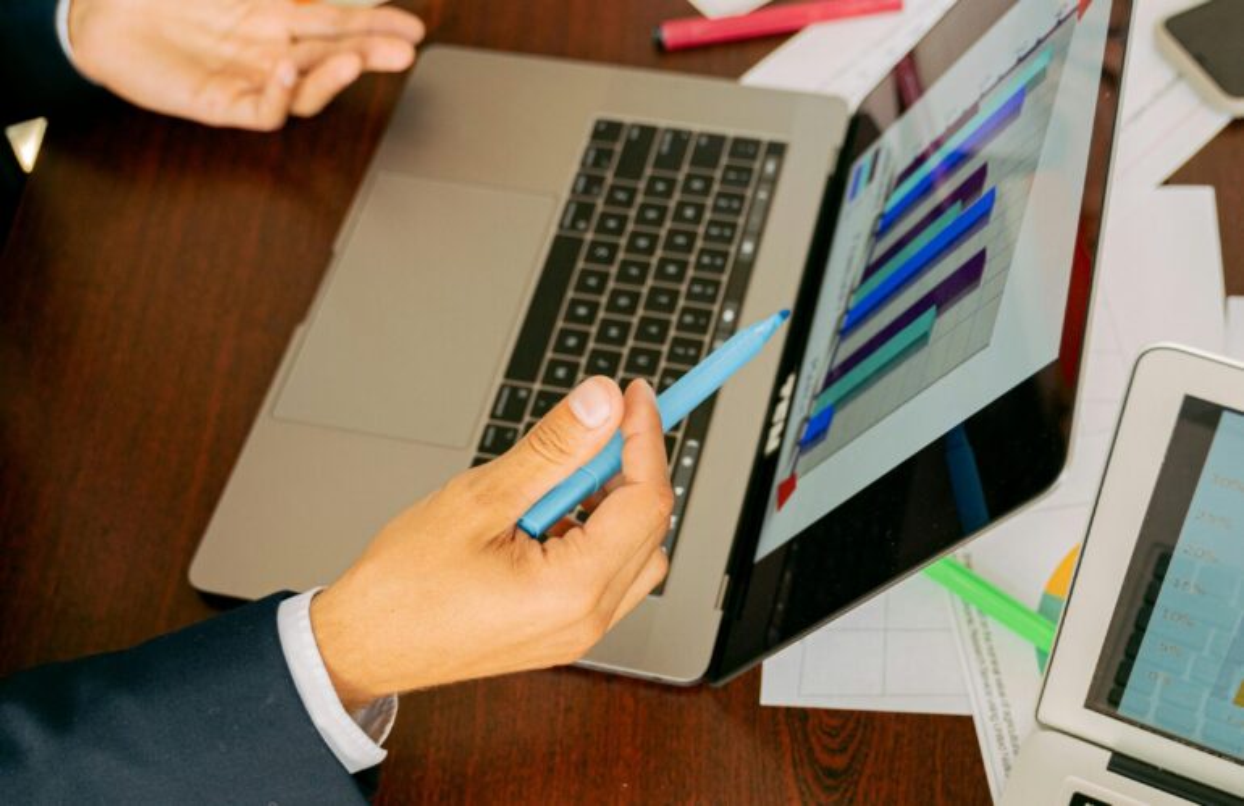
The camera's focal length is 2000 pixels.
What's the depth of the white paper located at (876, 658) in this frame in mm? Answer: Approx. 915 millimeters
Am I right that the white shirt cuff located at (323, 696) is closer to the camera than the laptop keyboard located at (640, 275), or not? Answer yes or no. Answer: Yes
How much distance lies between the green highlighter located at (992, 601) and the surface at (710, 511), point to point in mm? Answer: Approx. 138 millimeters
How far does the laptop keyboard located at (640, 275) sit from the white paper located at (876, 658) in mm? Answer: Approx. 248 millimeters
Depth of the laptop key located at (543, 309) from the viewer in mm? Answer: Approx. 1038 millimeters
What's the depth to the green highlighter located at (992, 601) in mm? Answer: Approx. 916 millimeters
What's the z-distance of the blue pen located at (671, 417) from the camera in mm? Answer: Approx. 839 millimeters
Distance, the laptop key located at (543, 309) to the white shirt cuff located at (323, 696) in mm? Answer: Approx. 266 millimeters
